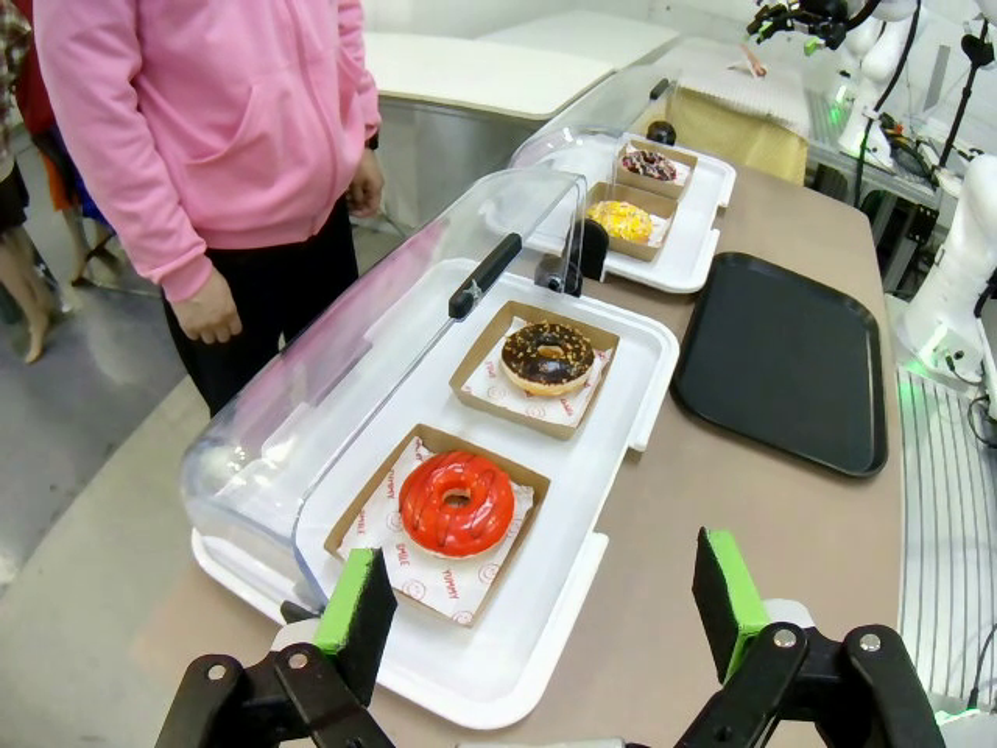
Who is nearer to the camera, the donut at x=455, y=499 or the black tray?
Closer: the donut
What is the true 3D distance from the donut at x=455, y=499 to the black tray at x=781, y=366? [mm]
It comes to 422 mm.
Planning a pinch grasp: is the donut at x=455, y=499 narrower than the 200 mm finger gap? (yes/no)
Yes
